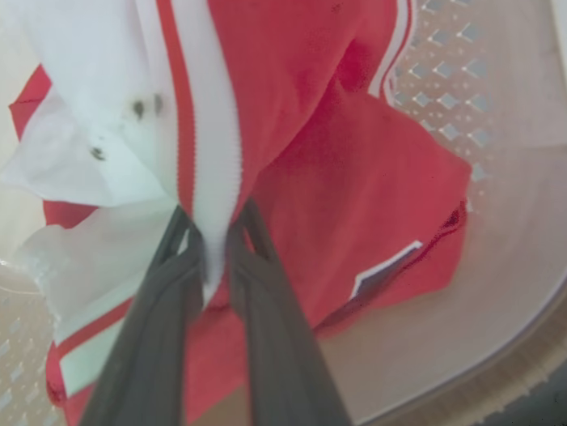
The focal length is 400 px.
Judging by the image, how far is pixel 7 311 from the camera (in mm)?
202

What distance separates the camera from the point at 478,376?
0.144 metres

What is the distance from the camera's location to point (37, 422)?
16.2 cm

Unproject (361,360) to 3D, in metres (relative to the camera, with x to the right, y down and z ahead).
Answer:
(0.028, 0.056, 0.161)

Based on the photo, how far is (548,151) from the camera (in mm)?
157

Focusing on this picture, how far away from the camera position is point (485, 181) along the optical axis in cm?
18.6

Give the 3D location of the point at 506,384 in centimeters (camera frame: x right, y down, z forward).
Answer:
(7.1, 5.5, 14.2)

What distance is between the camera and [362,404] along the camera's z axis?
0.477 ft

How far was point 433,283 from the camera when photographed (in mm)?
177

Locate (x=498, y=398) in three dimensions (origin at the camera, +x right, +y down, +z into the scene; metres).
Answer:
(0.068, 0.059, 0.141)

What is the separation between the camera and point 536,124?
0.522 feet

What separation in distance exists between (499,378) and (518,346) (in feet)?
0.042

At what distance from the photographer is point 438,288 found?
17.9 centimetres
